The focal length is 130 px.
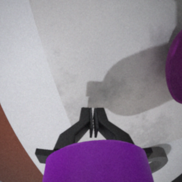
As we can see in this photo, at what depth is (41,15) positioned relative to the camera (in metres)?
0.09

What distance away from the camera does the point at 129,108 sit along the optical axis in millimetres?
150

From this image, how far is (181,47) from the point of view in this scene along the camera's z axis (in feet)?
0.35

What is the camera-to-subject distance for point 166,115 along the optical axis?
0.525 ft

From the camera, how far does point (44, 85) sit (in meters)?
0.13

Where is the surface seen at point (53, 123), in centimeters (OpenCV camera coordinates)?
(-5.0, 4.4, 16.1)

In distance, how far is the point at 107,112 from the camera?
0.15 meters

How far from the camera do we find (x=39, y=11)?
9.0 centimetres

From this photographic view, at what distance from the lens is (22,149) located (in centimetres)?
145.3

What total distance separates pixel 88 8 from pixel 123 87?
88mm

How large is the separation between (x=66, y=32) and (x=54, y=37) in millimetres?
12

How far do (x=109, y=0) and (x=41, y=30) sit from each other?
0.07m

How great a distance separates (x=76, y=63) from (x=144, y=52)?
6.8 centimetres

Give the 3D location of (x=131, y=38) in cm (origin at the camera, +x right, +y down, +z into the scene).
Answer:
(3.8, -4.8, 10.7)

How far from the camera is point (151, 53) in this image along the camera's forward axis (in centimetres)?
11.4

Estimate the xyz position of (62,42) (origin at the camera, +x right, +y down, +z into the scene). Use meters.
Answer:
(-0.025, -0.044, 0.107)
